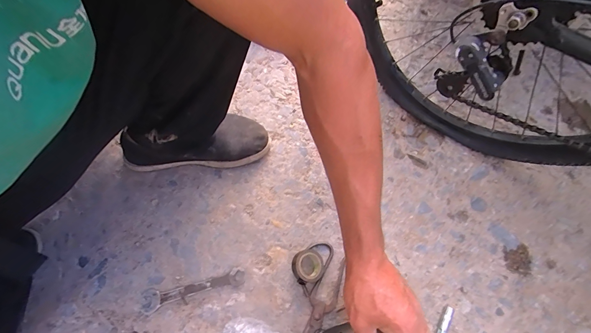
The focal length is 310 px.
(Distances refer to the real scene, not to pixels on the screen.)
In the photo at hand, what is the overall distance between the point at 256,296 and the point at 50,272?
0.326 meters

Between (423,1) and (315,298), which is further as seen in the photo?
(423,1)

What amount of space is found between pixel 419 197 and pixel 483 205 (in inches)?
4.59

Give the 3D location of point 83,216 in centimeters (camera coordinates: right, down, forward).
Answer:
(-36.3, 8.6, 52.7)

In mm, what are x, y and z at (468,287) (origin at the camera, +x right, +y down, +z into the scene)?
(280, 196, 499)

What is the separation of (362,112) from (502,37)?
261mm

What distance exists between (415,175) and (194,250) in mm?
420

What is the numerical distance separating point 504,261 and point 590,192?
241mm

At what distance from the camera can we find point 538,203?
1.871ft

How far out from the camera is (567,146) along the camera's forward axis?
0.476 metres

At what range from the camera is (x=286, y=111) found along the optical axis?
2.129 ft

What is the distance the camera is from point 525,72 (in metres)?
0.754

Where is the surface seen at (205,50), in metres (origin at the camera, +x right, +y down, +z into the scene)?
(-0.095, -0.123, 0.327)

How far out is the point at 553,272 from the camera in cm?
51.7

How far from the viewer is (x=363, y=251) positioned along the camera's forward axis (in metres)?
0.338

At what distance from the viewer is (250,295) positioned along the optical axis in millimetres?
486

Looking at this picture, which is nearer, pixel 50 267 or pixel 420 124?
pixel 50 267

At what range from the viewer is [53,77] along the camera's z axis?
0.224m

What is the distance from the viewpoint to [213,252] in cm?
50.9

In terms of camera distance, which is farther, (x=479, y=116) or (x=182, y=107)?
(x=479, y=116)

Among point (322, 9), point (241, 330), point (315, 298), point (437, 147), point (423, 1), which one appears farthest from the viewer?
point (423, 1)

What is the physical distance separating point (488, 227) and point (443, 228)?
0.081m

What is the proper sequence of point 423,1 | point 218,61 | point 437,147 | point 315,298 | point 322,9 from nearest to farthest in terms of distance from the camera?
point 322,9 → point 218,61 → point 315,298 → point 437,147 → point 423,1
